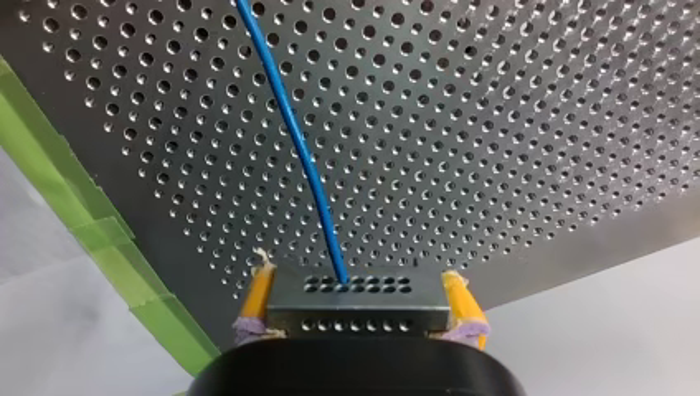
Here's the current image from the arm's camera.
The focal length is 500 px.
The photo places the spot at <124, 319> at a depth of 453mm.
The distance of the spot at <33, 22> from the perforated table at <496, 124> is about 317mm.
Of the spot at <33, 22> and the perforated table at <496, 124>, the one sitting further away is the perforated table at <496, 124>.
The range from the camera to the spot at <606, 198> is 429mm.
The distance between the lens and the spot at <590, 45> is 350mm.
